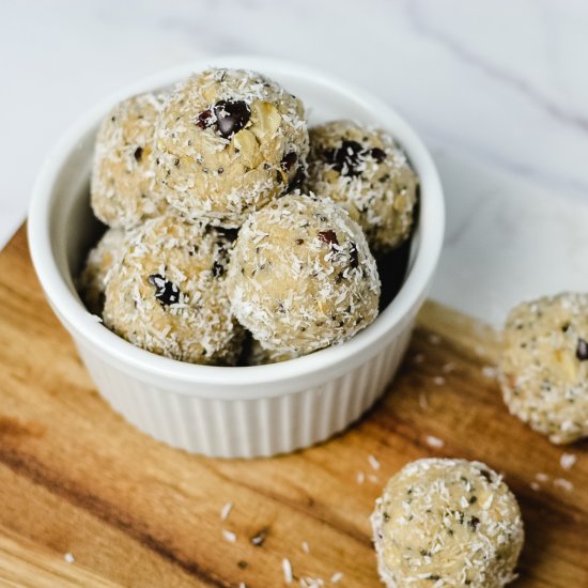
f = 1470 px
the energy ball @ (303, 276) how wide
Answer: About 0.034 m
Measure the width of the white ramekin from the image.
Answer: About 0.096 m
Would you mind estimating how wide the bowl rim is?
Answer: About 0.094 m
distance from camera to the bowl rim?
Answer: About 0.334 m
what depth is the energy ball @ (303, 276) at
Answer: About 0.318 m
